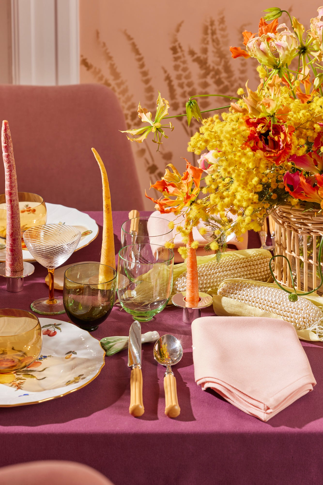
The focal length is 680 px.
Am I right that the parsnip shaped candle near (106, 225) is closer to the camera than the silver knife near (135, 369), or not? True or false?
False
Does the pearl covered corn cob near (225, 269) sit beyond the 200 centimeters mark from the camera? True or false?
False
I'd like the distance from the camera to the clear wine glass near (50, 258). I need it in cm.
128.7 centimeters
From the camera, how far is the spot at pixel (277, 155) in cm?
106.9 centimeters
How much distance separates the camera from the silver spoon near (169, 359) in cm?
113.1 centimeters
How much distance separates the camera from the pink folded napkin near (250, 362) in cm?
109.0 centimeters
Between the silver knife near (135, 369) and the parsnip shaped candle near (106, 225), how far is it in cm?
35.6 centimeters
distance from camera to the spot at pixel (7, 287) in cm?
136.6 centimeters
